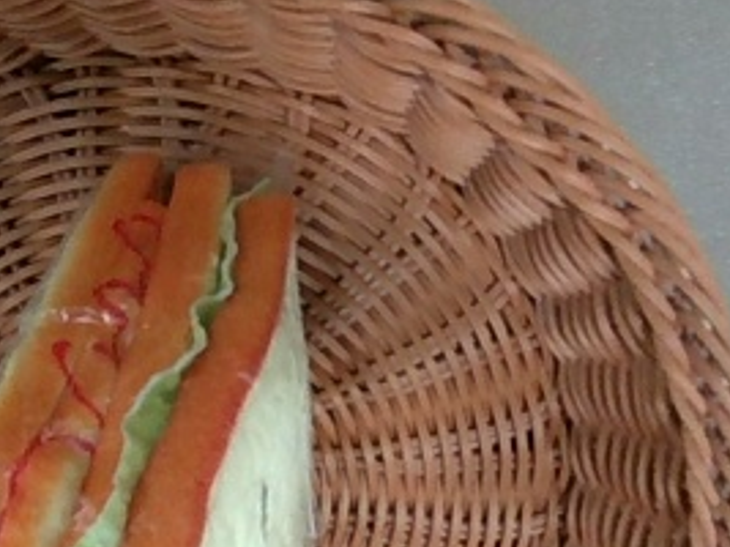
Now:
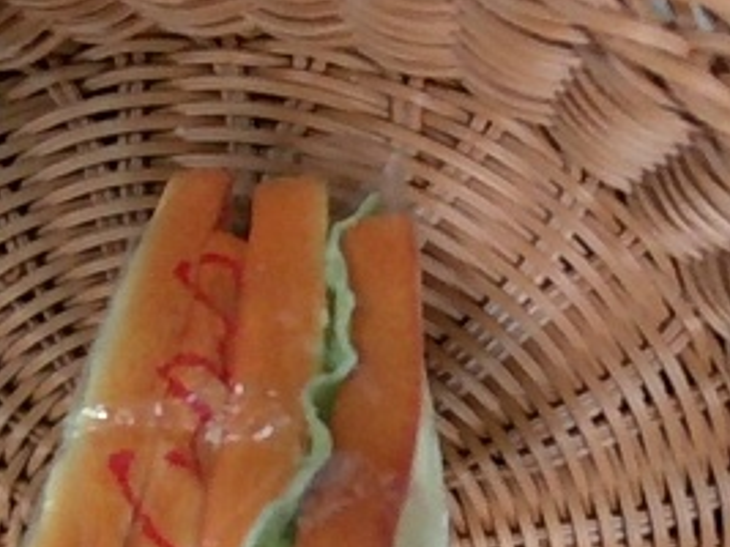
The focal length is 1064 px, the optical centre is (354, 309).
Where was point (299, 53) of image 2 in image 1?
[218, 72]
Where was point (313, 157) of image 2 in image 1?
[227, 150]
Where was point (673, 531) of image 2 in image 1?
[496, 447]
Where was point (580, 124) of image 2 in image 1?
[424, 133]
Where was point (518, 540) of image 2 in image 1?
[377, 450]
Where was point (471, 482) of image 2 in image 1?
[342, 404]
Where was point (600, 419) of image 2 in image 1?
[440, 357]
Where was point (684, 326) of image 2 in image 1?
[505, 288]
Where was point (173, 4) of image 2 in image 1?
[124, 31]
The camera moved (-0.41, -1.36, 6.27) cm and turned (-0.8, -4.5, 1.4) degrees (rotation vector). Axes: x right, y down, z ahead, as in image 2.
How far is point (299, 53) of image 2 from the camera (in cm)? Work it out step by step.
Same point in image 1: (218, 72)
Lens distortion: small
With the camera's turn undone = (218, 72) rotated by (0.8, 4.5, -1.4) degrees = (296, 60)
Shift in y = 60 − 53 = 7 px, too small to triangulate
Depth by eye ≈ 19.3 cm
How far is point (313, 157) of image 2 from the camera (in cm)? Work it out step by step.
Same point in image 1: (227, 150)
Lens distortion: small
With the camera's turn undone = (227, 150) rotated by (0.8, 4.5, -1.4) degrees = (307, 138)
Shift in y = 138 − 157 = -19 px
Pixels from centre = 138 − 309 = -171 px
Depth = (focal length × move down − pixels from centre × move ahead) ÷ shift = (1064 × (-1.36) − (-171) × 6.27) ÷ (-19) = (-1447.04 − (-1072.17)) ÷ (-19) = -374.87 ÷ (-19) = 19.7 cm
